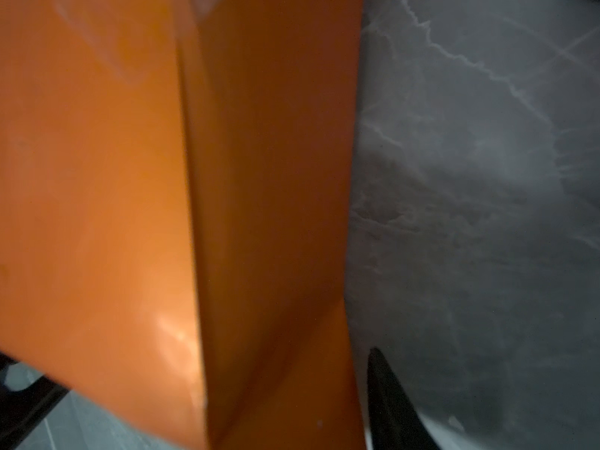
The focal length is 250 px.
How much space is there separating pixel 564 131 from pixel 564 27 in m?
0.03

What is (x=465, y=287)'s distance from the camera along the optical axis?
8.9 cm

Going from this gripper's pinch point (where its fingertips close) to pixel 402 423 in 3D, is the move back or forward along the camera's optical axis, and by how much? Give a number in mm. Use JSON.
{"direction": "back", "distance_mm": 36}

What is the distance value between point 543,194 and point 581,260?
0.02 m

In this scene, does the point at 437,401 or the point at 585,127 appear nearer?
the point at 585,127

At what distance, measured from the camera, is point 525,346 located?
0.266ft

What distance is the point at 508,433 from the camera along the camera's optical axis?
8.5 cm

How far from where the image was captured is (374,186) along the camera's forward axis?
4.03 inches

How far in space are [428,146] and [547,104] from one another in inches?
1.48

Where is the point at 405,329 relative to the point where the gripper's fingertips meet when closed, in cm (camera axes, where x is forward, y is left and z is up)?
(0.3, -3.4, 0.9)

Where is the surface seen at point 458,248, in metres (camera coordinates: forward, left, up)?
(0.089, -0.059, -0.008)

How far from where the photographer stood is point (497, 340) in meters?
0.09

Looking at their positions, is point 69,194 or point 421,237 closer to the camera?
point 69,194

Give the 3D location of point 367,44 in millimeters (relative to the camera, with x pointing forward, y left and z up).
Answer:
(101, -29, 70)

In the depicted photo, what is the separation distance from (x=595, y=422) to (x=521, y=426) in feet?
0.07

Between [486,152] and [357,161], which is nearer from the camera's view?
[486,152]

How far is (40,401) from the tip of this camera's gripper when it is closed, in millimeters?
131

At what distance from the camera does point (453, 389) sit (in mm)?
92

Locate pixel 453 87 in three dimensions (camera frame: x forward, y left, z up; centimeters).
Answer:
(8.7, -5.7, 4.7)

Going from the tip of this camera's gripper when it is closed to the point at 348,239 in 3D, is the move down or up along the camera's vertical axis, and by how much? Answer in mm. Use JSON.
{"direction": "up", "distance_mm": 43}

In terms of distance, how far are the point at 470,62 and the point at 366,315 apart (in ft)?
0.33

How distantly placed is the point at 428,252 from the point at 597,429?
7.1cm

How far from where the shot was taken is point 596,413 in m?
0.07

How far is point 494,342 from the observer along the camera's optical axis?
3.36 inches

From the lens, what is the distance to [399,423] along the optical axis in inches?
2.38
